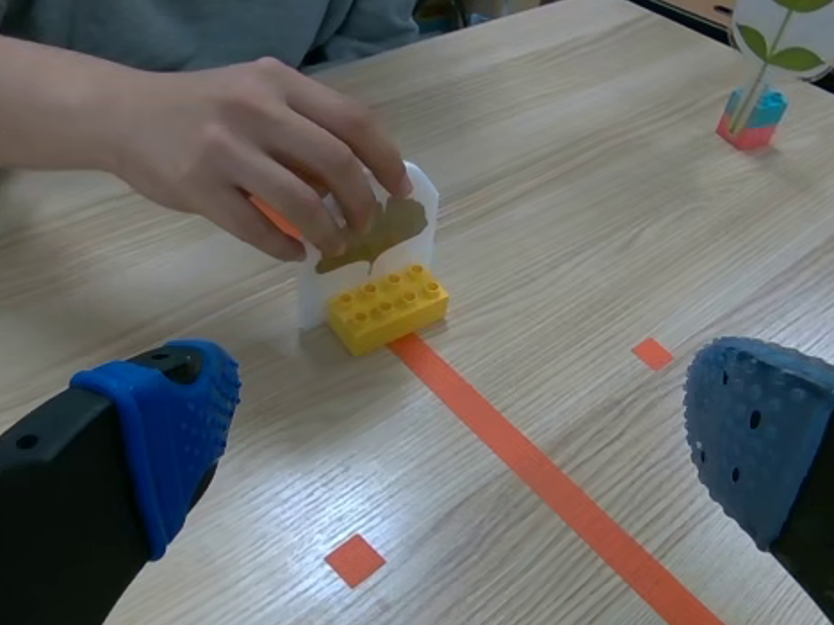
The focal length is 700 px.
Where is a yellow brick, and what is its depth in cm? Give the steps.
Location: (391, 308)
Edges: (335, 332), (439, 285)
Size in the image = √((439 - 335)² + (332 - 285)²) = 114 px
Real size ≈ 6.7 cm
Depth = focal length · real size / size in the image = 700 · 6.7 / 114 = 41.1 cm
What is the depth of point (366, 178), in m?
0.342
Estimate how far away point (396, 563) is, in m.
0.316
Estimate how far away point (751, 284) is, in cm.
46.6
